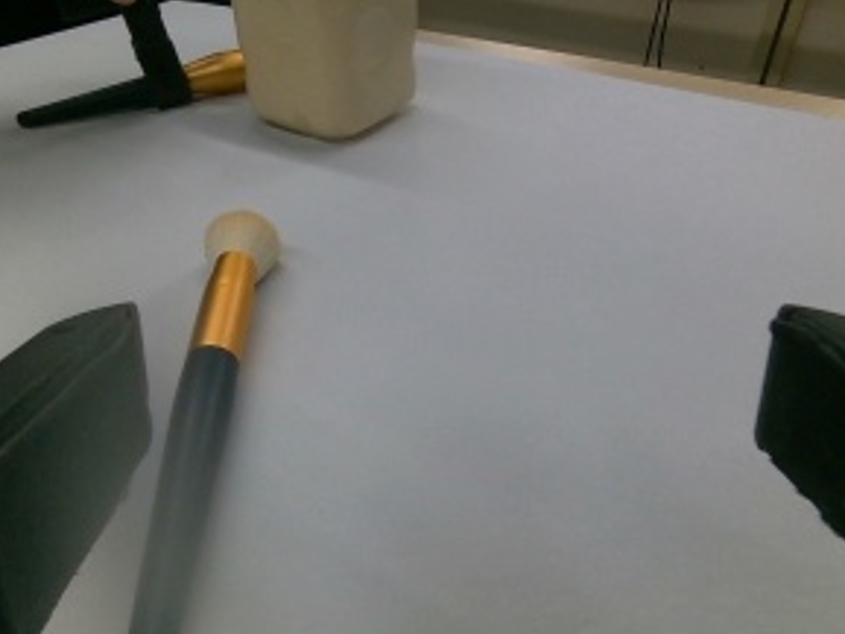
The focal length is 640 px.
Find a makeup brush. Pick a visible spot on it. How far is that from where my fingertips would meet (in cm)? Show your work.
Where the fingertips would meet: at (443, 331), depth ~ 11.2 cm
Makeup brush: at (241, 235), depth ~ 23.7 cm
Forward = object depth - fingertip depth = 23.7 - 11.2 = 12.5 cm
Right of the fingertips ~ -6.5 cm
Down from the fingertips ~ -2.7 cm
Total distance = sqrt(forward**2 + right**2 + down**2) = sqrt(12.5**2 + (-6.5)**2 + (-2.7)**2) = 14.3 cm
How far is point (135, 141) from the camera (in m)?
0.36
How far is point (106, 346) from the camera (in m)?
0.08
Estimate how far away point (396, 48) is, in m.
0.35
